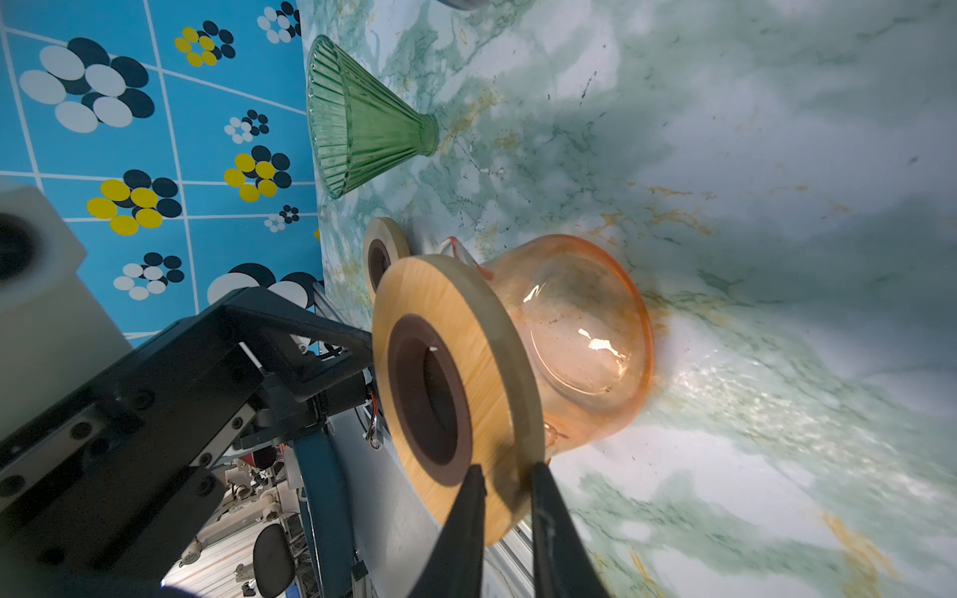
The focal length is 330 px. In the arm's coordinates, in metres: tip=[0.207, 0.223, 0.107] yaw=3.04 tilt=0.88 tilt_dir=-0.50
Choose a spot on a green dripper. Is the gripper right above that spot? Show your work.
Green dripper: at (367, 131)
Going straight down, the gripper lands at: (504, 479)
Error right in the picture ≈ -0.162 m
Error up in the picture ≈ 0.125 m
Picture right, in the arm's axes = (cos(yaw), sin(yaw)) = (cos(3.04), sin(3.04)) = (-0.995, 0.101)
Picture up, in the arm's axes = (-sin(yaw), cos(yaw)) = (-0.101, -0.995)
Move = error right · picture right + error up · picture up = -0.162 · (-0.995, 0.101) + 0.125 · (-0.101, -0.995) = (0.149, -0.141) m
Goal = tip + move = (0.207, 0.223) + (0.149, -0.141) = (0.356, 0.082) m
Length of the move = √(0.149² + (-0.141)²) = 0.205 m
Lined up (within 0.02 m)? 0.205 ≥ 0.02, so no
